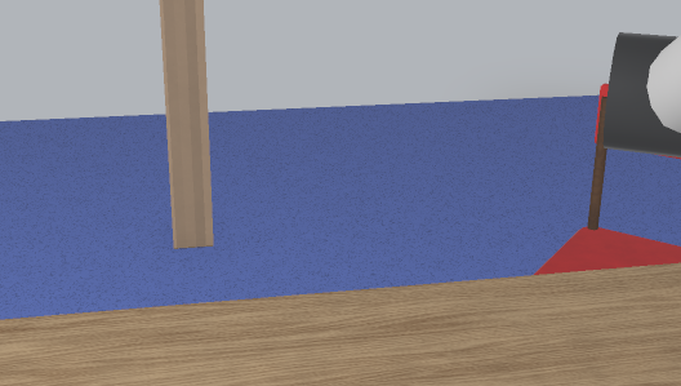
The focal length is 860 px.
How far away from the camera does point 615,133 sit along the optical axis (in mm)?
503

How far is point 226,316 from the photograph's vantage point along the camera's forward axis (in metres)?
0.944

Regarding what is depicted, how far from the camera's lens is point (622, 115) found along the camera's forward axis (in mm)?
494

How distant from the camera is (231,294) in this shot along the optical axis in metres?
2.903

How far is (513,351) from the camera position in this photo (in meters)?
0.884

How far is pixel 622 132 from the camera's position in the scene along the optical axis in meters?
0.500

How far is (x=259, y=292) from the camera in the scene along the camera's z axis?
2.922m

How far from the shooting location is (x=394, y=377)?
838 millimetres

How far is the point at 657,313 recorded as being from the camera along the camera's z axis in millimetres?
961
